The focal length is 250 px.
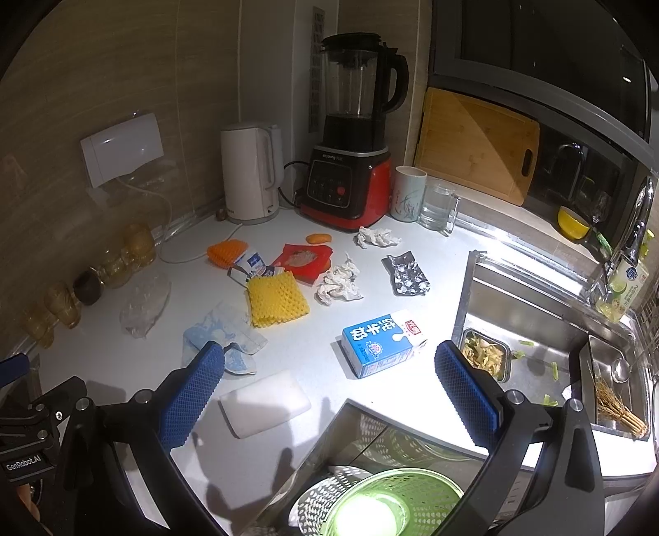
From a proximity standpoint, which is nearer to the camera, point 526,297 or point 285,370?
point 285,370

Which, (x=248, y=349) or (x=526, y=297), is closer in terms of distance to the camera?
(x=248, y=349)

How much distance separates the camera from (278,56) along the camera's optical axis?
448 millimetres

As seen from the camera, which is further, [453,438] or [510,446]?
[453,438]

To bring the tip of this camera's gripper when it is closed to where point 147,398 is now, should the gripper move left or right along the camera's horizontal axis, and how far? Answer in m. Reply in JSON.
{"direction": "left", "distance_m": 0.061}

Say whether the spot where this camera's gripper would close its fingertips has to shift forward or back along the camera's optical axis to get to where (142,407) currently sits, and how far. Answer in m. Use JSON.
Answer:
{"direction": "back", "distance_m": 0.073}

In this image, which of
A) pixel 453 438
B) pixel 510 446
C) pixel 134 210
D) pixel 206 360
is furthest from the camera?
pixel 134 210

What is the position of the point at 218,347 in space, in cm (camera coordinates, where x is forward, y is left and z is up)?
(10.2, 4.8, -3.3)

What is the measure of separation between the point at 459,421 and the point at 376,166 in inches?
20.60

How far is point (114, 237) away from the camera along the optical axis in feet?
1.375

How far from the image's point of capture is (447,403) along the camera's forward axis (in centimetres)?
28.2

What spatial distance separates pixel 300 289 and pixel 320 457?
0.917 ft

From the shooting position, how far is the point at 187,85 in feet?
1.384

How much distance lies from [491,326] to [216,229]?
797 mm

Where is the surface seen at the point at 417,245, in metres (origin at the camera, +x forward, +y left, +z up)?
(0.570, -0.209, 0.063)

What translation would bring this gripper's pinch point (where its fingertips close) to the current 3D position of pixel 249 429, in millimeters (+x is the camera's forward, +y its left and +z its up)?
(121, 95, -151)

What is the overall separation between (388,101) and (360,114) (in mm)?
78

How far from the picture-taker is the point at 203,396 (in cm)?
8.3

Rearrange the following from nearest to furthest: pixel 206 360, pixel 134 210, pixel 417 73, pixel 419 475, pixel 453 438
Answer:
pixel 206 360 → pixel 453 438 → pixel 419 475 → pixel 134 210 → pixel 417 73

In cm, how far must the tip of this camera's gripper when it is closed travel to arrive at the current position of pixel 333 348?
23.6

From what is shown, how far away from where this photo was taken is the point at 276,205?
0.635 meters

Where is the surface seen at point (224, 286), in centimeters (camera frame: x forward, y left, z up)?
(44.2, 19.1, -2.7)

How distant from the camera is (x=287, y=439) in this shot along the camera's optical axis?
0.812ft

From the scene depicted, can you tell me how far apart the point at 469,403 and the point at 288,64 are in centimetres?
67.8

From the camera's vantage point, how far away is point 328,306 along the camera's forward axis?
417 millimetres

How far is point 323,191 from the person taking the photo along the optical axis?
1.891 feet

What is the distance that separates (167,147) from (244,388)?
0.555 m
